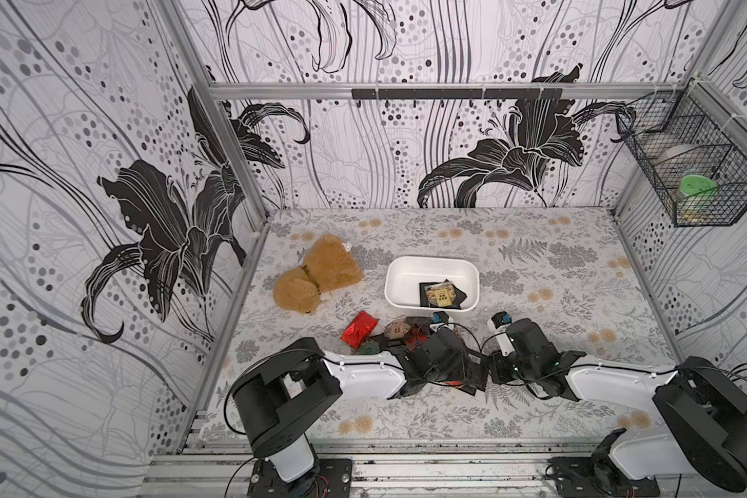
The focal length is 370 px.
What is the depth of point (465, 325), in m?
0.973
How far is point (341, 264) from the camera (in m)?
0.975
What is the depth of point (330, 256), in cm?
96.8
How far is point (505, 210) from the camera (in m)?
1.250
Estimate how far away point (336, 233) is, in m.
1.184
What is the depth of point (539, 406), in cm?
84.4
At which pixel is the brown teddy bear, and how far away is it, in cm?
(330, 264), 97.1 cm
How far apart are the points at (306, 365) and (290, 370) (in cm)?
2.7
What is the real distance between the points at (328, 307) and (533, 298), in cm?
56.0
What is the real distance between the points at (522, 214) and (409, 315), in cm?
52.3
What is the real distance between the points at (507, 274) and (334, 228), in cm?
55.5
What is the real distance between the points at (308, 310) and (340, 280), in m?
0.113
